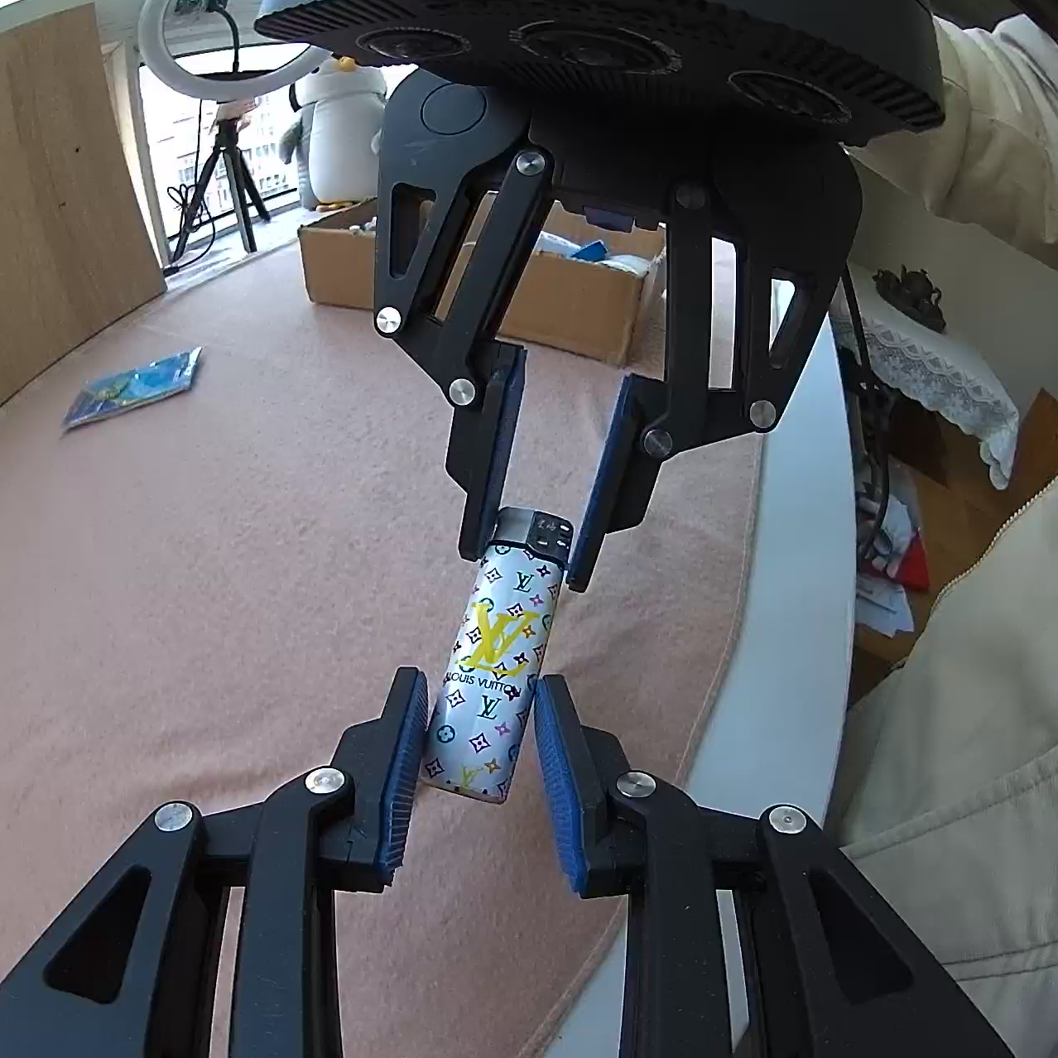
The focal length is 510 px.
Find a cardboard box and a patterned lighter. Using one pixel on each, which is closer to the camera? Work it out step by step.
Cardboard box: at (571, 305), depth ≈ 27.6 cm
Patterned lighter: at (484, 697), depth ≈ 10.8 cm
Compare the depths: 10.8 < 27.6
Closer to the camera: patterned lighter
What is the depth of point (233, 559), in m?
0.201
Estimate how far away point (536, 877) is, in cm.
12.8
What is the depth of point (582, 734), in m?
0.086
